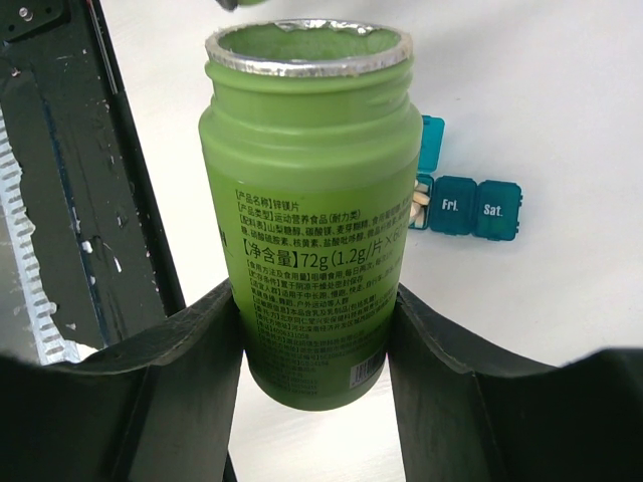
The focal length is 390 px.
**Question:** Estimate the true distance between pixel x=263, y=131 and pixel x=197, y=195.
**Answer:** 27.4 centimetres

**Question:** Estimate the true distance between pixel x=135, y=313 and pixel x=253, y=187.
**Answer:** 30.1 centimetres

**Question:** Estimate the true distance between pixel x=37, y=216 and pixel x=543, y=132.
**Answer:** 42.3 centimetres

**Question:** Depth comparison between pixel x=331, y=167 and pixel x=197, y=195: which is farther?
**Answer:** pixel x=197, y=195

